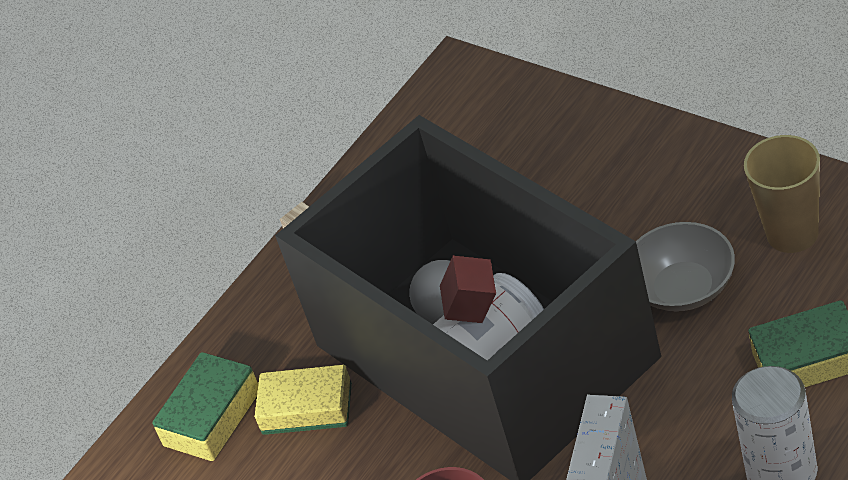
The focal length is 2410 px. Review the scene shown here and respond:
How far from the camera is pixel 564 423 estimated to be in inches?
90.68

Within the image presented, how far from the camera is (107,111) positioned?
384.5 centimetres

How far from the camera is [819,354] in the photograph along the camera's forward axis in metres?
2.285

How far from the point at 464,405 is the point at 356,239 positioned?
24.6cm

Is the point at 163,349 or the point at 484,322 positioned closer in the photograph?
the point at 484,322

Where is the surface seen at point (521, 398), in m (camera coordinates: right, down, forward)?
(0.090, 0.147, 2.233)

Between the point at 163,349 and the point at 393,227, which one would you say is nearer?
the point at 393,227

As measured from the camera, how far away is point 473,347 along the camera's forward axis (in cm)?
233.0

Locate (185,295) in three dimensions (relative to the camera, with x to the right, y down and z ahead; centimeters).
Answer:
(-35.0, 8.1, 353.1)

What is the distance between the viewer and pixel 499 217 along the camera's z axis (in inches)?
95.00

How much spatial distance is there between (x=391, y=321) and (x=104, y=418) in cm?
121.8

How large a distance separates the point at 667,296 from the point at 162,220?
4.559ft

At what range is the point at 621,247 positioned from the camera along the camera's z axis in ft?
7.384

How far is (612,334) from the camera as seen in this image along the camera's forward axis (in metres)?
2.293

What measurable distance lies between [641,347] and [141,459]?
20.35 inches

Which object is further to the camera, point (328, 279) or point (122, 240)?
point (122, 240)

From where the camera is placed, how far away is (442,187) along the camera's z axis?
247.0 cm

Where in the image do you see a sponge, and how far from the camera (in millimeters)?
(206, 406), 2404 millimeters
